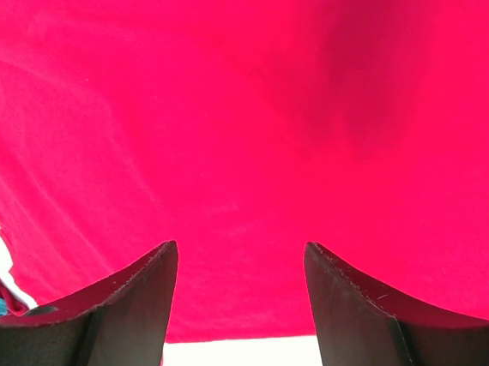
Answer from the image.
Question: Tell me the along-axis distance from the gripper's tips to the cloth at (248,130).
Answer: About 3.6 inches.

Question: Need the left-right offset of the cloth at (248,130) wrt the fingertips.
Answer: 0.2 inches right.

